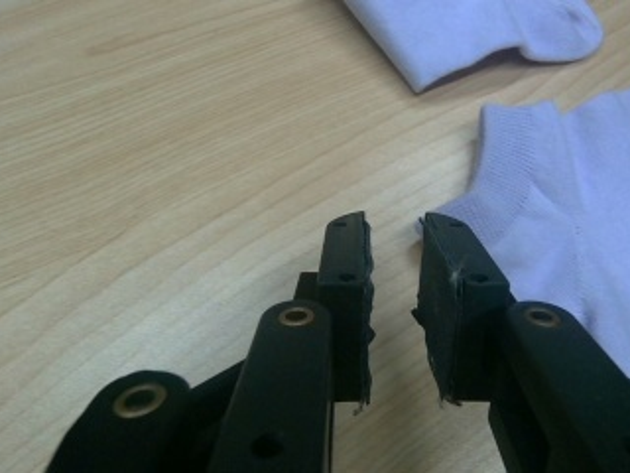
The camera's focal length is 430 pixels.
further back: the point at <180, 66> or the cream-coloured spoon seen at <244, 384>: can't see any cream-coloured spoon
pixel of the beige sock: beige sock not found
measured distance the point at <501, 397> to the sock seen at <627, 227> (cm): 9.4
